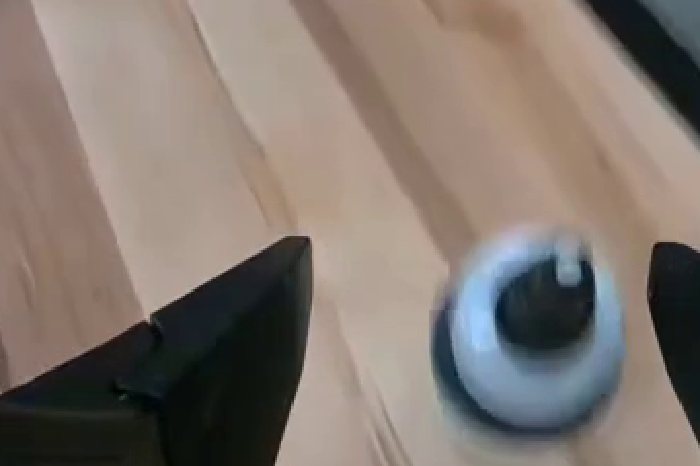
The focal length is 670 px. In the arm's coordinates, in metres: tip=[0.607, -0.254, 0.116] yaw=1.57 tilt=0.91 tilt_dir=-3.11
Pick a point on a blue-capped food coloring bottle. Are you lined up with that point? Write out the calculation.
Blue-capped food coloring bottle: pixel (530, 329)
Going straight down, the gripper lands at: (495, 275)
Gap right in the picture ≈ 0.005 m
Gap up in the picture ≈ -0.011 m
Picture right, in the arm's axes = (cos(yaw), sin(yaw)) = (cos(1.57), sin(1.57)) = (0.001, 1.000)
Picture up, in the arm's axes = (-sin(yaw), cos(yaw)) = (-1.000, 0.001)
Move = gap right * picture right + gap up * picture up = 0.005 * (0.001, 1.000) + (-0.011) * (-1.000, 0.001) = (0.011, 0.005) m
Goal = tip + move = (0.607, -0.254) + (0.011, 0.005) = (0.618, -0.249) m
Length of the move = sqrt(0.011^2 + 0.005^2) = 0.012 m
Lined up (within 0.02 m)? 0.012 < 0.02, so yes
